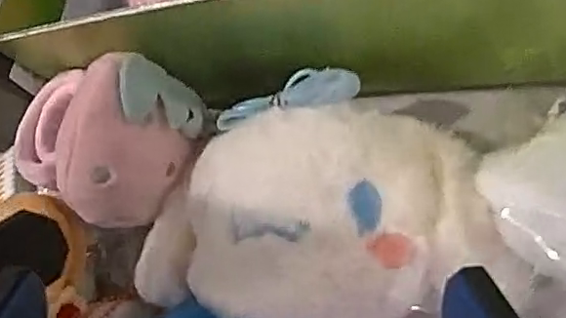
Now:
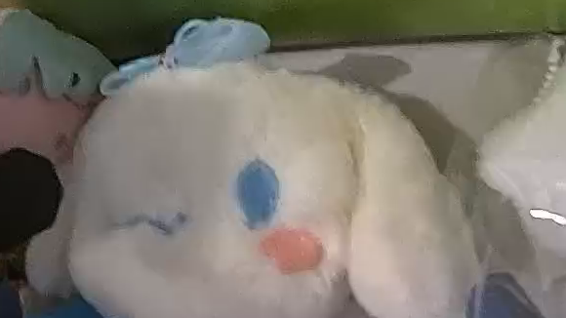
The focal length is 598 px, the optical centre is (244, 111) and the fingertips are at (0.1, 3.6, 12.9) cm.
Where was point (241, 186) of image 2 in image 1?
[351, 201]
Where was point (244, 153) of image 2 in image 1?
[353, 175]
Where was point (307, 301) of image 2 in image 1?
[404, 292]
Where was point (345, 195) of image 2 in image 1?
[432, 208]
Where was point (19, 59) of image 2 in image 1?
[144, 97]
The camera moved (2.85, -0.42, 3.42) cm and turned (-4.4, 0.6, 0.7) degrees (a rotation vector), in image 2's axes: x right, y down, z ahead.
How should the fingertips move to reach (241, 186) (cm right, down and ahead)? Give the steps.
Match in image 1: (351, 201)
Lens distortion: small
Corrected for the turn = (351, 201) rotated by (4.4, -0.6, -0.7) degrees = (344, 153)
Parallax in x = 344 - 241 = 103 px
Pixels from centre = 344 - 244 = 100 px
Depth = (focal length · move right - pixels from centre · move ahead) / parallax = (598 · 2.85 - 100 · 3.42) / 103 = (1704.3 - 342) / 103 = 1362.3 / 103 = 13.2 cm
Right of the camera = (x - centre x) · depth / focal length = (241 - 244) · 13.2 / 598 = -0.1 cm
Down from the camera = (y - centre y) · depth / focal length = (186 - 111) · 13.2 / 598 = 1.7 cm
From the fingertips = (right, down, depth) - fingertips = (-0.1, 1.7, 13.2) - (0.1, 3.6, 12.9) = (-0.2, -1.9, 0.3) cm
If I closed now, would that point be between the fingertips? no
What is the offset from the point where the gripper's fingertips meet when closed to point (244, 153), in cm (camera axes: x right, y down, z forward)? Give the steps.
Match in image 1: (353, 175)
Lens distortion: small
Corrected for the turn = (353, 175) rotated by (4.4, -0.6, -0.7) degrees = (346, 127)
Parallax in x = 346 - 244 = 102 px
Pixels from centre = 346 - 244 = 102 px
Depth = (focal length · move right - pixels from centre · move ahead) / parallax = (598 · 2.85 - 102 · 3.42) / 102 = (1704.3 - 348.84) / 102 = 1355.46 / 102 = 13.3 cm
Right of the camera = (x - centre x) · depth / focal length = (244 - 244) · 13.3 / 598 = 0.0 cm
Down from the camera = (y - centre y) · depth / focal length = (153 - 111) · 13.3 / 598 = 0.9 cm
From the fingertips = (right, down, depth) - fingertips = (0.0, 0.9, 13.3) - (0.1, 3.6, 12.9) = (-0.1, -2.7, 0.4) cm
If I closed now, would that point be between the fingertips? no
